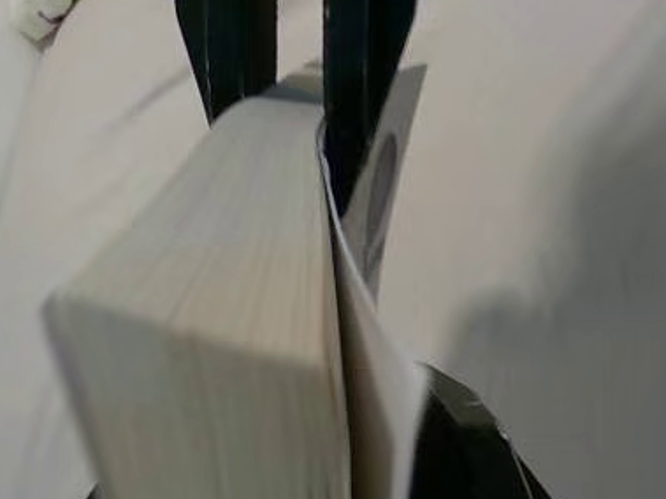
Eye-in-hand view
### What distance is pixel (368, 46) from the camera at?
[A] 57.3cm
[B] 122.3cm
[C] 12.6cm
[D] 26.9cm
C

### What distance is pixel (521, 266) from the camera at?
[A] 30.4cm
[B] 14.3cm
A

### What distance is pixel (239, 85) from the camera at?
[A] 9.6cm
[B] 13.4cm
B

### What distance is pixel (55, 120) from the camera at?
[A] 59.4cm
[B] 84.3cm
B

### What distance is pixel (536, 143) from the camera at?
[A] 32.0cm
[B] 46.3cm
A

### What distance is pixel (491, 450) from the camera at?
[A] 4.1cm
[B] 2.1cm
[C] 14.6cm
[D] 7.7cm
D

